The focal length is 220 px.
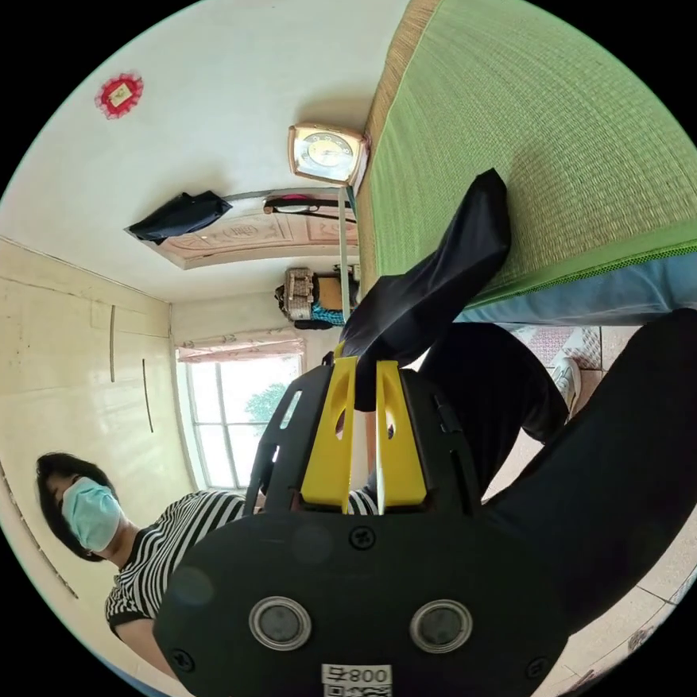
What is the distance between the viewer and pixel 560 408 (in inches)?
13.21

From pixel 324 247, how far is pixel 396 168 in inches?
62.60

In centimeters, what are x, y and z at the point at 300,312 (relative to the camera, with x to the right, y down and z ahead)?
(-50.9, -37.6, 230.1)

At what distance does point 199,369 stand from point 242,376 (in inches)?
30.26

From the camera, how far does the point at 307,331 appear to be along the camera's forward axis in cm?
284.0

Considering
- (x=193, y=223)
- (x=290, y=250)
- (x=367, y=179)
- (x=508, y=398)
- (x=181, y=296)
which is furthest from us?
(x=181, y=296)

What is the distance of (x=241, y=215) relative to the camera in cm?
128.0

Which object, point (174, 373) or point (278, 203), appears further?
point (174, 373)

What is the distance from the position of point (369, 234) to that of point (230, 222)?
1.164 metres

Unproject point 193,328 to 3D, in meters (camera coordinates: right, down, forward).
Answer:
(-2.237, -0.318, 2.794)

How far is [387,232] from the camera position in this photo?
1.913 ft

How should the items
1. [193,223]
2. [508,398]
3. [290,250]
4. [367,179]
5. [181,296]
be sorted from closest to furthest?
[508,398]
[367,179]
[193,223]
[290,250]
[181,296]

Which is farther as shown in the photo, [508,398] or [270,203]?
[270,203]

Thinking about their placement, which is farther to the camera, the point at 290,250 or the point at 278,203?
the point at 290,250

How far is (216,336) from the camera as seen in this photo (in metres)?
2.803

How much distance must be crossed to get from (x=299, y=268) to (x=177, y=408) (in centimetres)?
273.0

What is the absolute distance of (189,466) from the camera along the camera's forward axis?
269.8 centimetres

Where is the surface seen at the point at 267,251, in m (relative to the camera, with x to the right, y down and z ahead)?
(-0.757, -0.902, 1.908)

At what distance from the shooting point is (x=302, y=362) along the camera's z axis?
288.2 centimetres

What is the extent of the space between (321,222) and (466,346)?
1.559 metres

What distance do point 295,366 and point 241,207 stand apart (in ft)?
6.931

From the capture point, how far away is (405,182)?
427 mm

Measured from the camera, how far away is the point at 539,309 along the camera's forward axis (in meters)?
0.177
